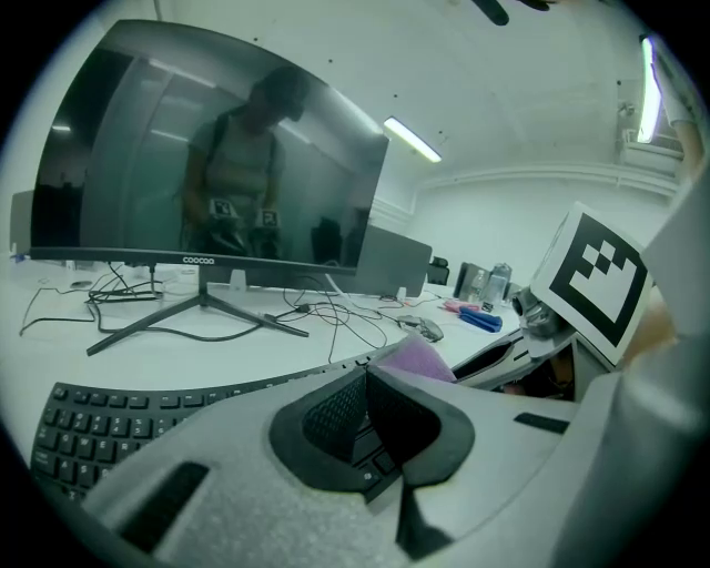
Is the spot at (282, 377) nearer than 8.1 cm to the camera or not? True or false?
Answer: False.
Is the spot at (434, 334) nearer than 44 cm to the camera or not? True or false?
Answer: True.
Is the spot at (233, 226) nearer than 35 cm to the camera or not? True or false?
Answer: True.
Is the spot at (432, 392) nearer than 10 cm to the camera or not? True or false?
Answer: True.
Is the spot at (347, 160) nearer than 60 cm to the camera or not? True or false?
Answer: True.
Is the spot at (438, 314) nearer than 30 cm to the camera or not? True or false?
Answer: False.
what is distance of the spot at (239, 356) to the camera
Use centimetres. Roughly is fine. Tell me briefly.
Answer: That's 18 cm.
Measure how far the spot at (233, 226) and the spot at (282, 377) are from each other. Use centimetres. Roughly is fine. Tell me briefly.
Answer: Looks like 21 cm.
